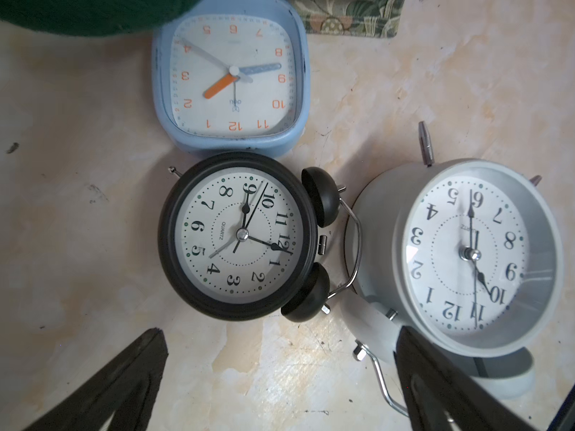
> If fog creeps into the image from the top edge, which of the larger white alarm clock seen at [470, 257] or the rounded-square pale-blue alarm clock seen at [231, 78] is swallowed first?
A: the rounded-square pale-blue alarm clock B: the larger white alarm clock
A
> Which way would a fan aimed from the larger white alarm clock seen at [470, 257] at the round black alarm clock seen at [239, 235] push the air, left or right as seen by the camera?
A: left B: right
A
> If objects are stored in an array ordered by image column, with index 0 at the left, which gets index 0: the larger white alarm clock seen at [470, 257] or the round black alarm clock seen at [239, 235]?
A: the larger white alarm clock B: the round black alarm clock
B
